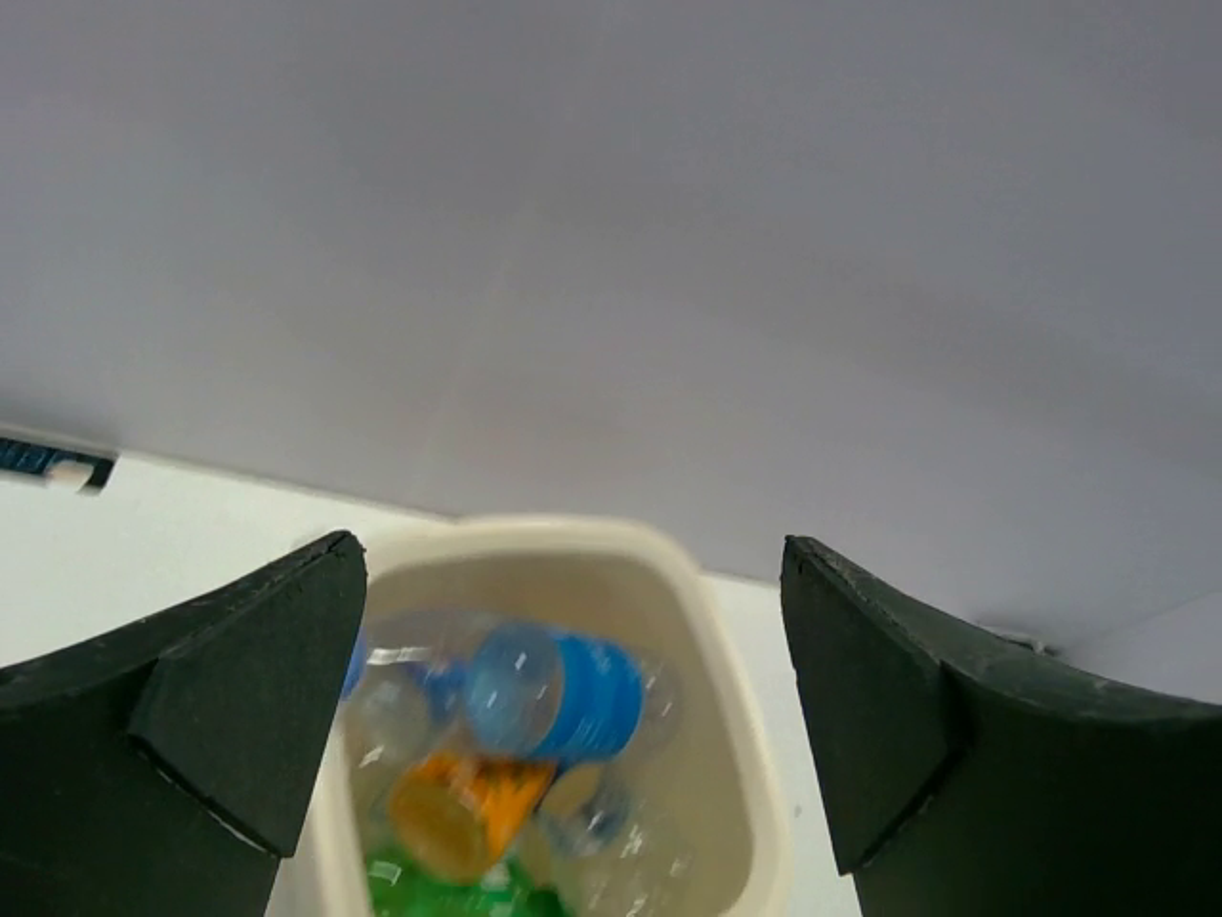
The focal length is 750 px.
Input: Would a finger opening of 3 centimetres be too small for the bottle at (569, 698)?
Output: yes
Input: Where the bin at (617, 581) currently is, that's where the bottle at (569, 698) should go; what's the move in the camera's left/right, up/down and forward/back directions? Measure in cm.
Output: 2.3 centimetres right, 4.3 centimetres up and 6.7 centimetres forward
Input: Answer up or down. In the frame, which way is the blue label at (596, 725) from the bin at (617, 581)?
Output: down
